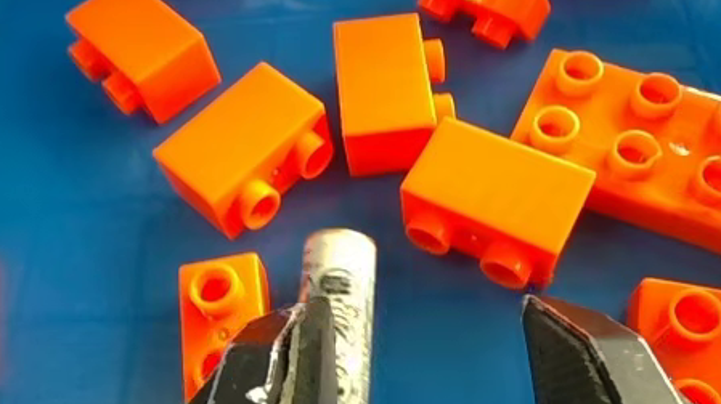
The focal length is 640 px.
Is the width of the orange brick near (484,196) above 2 cm? Yes or no? Answer: Yes
How far away does the silver battery near (338,271) sit from the point where this was shot? Answer in a sentence. Answer: It's roughly 10.7 cm from the lens.
